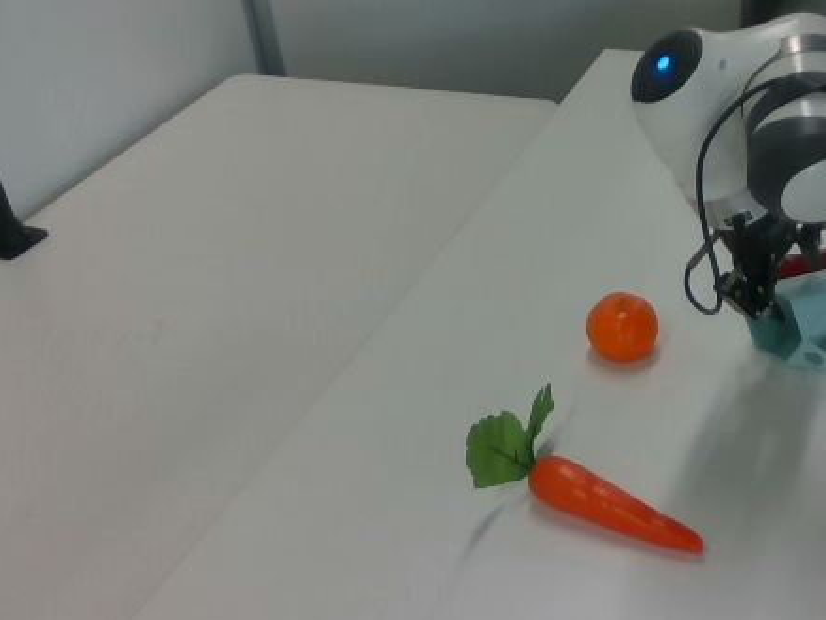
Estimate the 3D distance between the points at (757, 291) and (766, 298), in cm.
2.0
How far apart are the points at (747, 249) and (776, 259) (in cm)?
4.7
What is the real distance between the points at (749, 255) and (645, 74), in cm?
22.9
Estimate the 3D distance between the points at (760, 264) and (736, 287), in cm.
3.4
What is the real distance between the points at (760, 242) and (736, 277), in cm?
5.4
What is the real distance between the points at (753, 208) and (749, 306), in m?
0.14
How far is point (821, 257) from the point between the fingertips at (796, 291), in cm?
4.3
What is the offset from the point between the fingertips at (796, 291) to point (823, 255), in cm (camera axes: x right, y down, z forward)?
2.5, -3.6, -0.9
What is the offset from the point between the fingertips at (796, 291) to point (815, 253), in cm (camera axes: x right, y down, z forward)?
1.3, -3.6, -2.7
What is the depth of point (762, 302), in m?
1.14
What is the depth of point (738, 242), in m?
1.06
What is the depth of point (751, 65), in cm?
91.0
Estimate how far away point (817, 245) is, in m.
1.15
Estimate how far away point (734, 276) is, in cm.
110.2
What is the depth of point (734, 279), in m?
1.10
